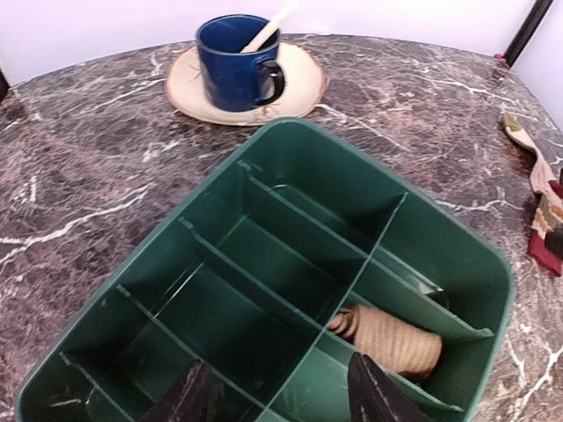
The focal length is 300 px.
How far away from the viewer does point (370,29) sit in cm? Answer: 48.8
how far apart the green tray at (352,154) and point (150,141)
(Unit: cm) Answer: 22.3
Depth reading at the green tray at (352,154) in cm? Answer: 22.2
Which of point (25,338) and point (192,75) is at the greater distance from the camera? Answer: point (192,75)
